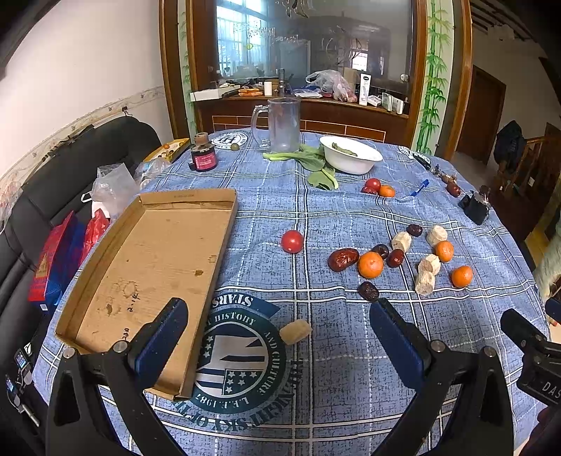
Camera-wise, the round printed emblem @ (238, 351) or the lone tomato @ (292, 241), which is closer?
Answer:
The round printed emblem is closer.
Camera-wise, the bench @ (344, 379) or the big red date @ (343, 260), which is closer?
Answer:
The bench is closer.
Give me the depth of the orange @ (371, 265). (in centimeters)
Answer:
24.7 centimeters, roughly.
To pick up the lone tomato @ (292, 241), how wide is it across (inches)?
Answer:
1.2 inches, roughly.
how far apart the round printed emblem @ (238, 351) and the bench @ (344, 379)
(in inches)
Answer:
Straight line: 4.3 inches.
